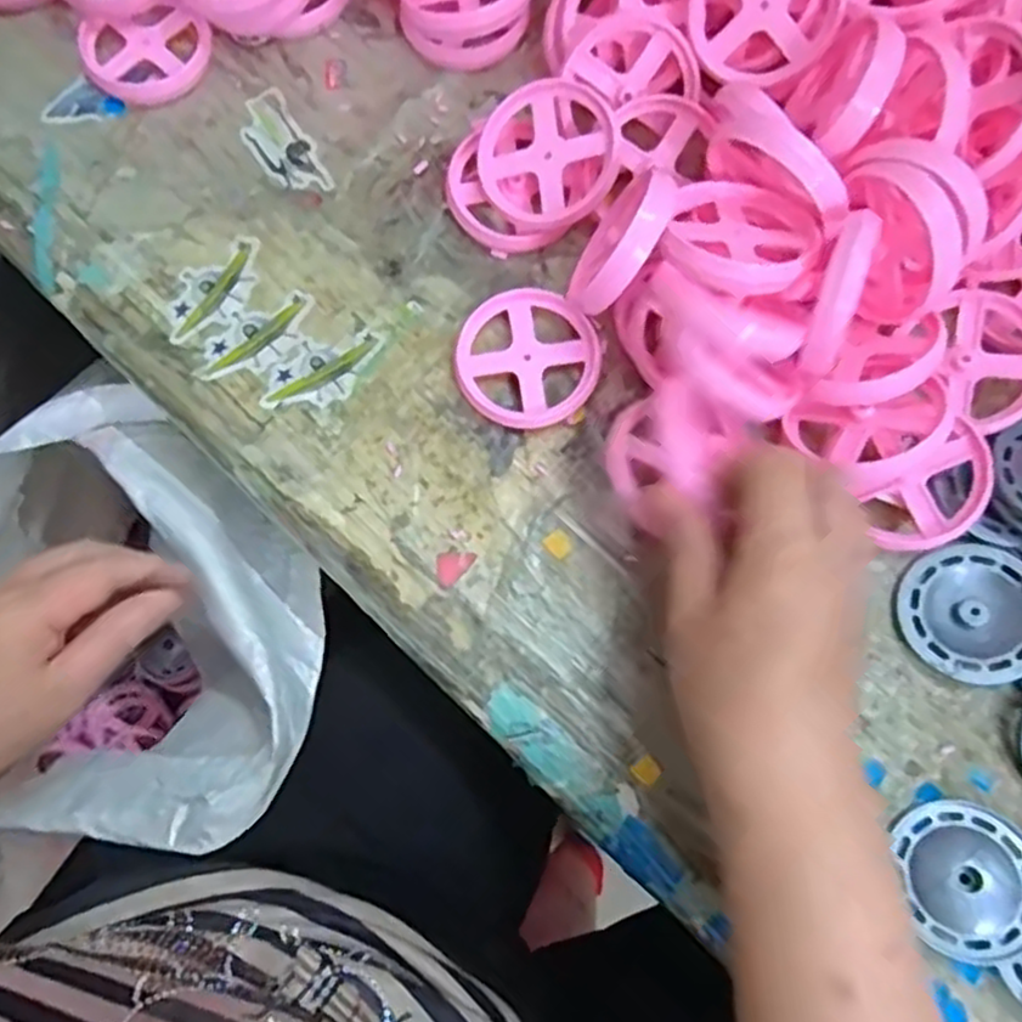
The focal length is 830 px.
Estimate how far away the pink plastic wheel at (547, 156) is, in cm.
37.9
